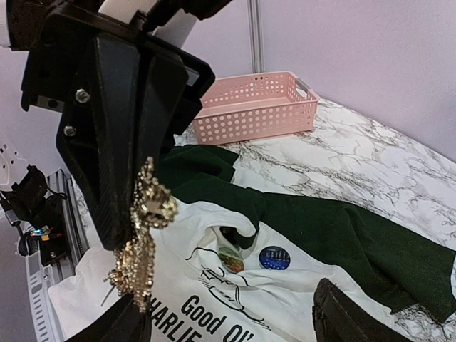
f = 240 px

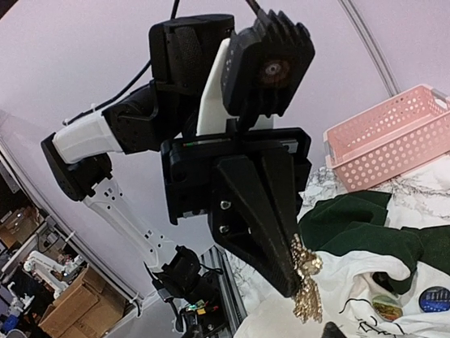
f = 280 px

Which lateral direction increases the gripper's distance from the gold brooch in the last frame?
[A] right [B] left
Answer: B
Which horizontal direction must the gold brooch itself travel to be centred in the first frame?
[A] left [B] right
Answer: B
